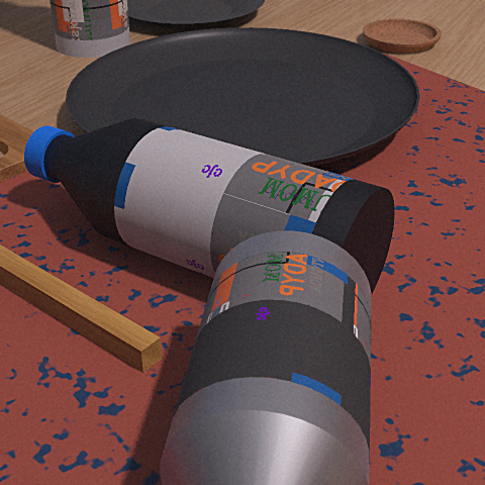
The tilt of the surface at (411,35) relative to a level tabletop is 2°.
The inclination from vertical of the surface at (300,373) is 75°.
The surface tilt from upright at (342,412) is 45°.
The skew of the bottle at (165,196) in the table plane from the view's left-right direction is 32°.
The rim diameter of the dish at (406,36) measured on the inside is 6 centimetres.
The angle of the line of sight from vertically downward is 56°.
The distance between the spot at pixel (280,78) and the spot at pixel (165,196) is 27 centimetres.
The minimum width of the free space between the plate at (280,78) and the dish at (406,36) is 4 centimetres.
